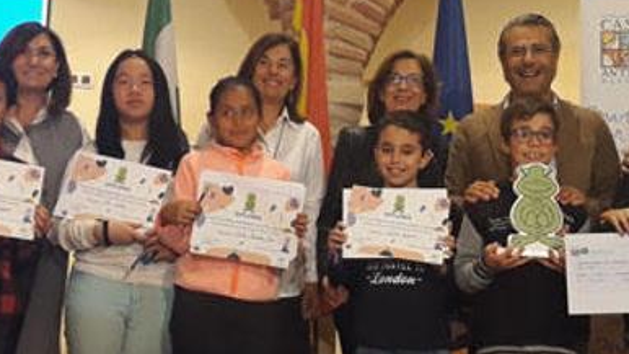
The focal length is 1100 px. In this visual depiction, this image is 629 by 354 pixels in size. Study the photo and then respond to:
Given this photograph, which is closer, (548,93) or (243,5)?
(548,93)

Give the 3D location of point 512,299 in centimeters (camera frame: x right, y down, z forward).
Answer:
(59, 36, 329)

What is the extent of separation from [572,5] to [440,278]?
17.5 ft

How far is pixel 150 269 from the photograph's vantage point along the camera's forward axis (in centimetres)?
340

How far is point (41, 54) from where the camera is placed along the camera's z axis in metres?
3.51

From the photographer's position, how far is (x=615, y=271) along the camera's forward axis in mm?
3239

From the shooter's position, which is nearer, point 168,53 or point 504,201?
point 504,201

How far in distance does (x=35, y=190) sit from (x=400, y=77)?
1.27 metres

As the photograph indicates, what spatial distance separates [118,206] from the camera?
10.7 feet

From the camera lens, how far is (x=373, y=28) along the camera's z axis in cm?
496

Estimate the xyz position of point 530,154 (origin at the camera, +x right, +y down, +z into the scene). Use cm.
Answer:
(66, -7, 338)

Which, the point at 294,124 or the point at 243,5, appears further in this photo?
the point at 243,5

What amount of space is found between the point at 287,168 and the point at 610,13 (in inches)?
69.8

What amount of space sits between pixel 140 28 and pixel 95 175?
4.89 meters

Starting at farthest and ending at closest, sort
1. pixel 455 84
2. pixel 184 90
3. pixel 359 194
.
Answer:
1. pixel 184 90
2. pixel 455 84
3. pixel 359 194

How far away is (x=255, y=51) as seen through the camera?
12.4ft

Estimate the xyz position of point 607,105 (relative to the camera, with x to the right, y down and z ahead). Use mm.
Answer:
(1181, -290, 4465)

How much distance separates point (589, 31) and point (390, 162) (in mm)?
1528

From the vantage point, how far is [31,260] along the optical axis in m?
3.35

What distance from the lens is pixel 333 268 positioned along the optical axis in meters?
3.42

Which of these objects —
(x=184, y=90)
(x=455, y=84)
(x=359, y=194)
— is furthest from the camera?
(x=184, y=90)

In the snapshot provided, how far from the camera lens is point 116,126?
139 inches

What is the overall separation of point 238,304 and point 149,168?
1.61 ft
